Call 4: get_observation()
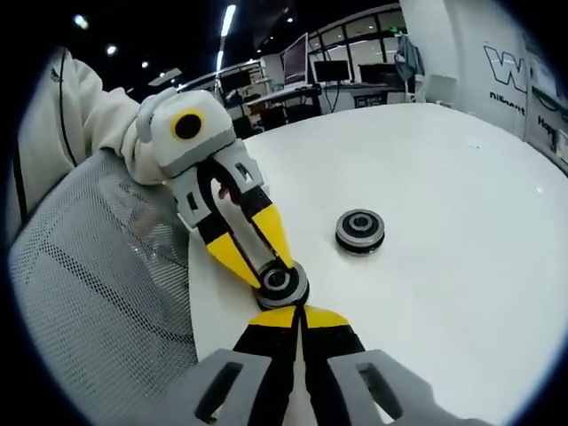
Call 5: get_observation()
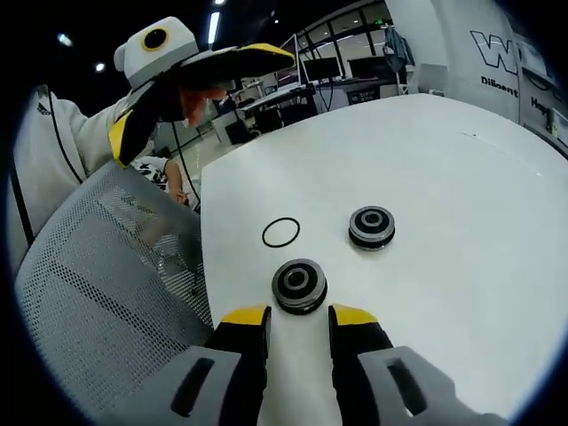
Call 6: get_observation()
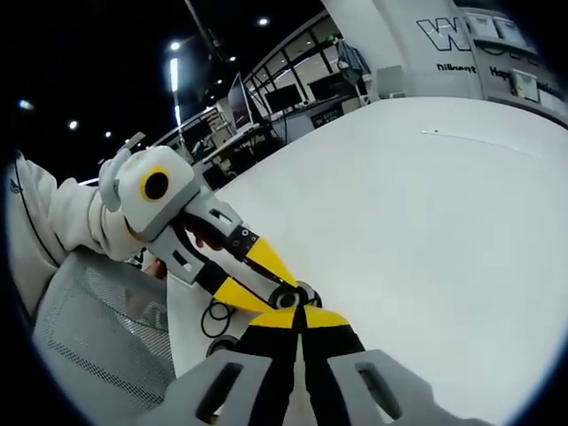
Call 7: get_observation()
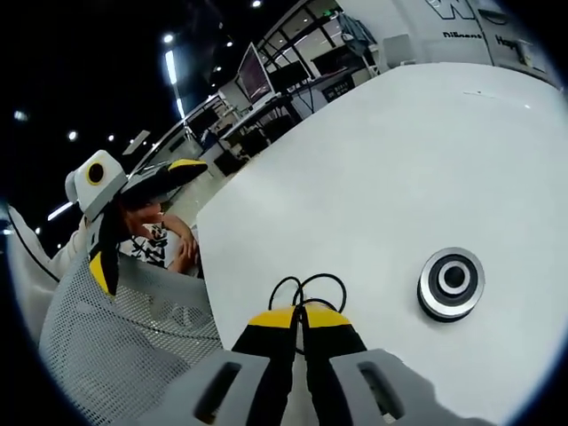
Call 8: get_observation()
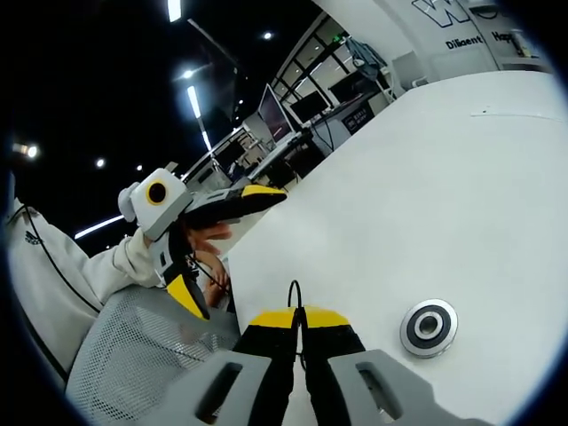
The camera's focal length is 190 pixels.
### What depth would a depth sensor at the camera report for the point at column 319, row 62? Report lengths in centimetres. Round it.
289

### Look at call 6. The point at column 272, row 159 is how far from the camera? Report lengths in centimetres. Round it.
57

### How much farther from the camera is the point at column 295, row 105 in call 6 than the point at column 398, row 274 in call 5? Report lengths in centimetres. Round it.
237

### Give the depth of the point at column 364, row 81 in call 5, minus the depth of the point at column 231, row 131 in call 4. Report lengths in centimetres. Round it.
152

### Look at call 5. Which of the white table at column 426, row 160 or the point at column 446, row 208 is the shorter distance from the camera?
point at column 446, row 208

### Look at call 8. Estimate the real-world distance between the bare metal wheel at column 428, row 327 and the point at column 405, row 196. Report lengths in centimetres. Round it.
18

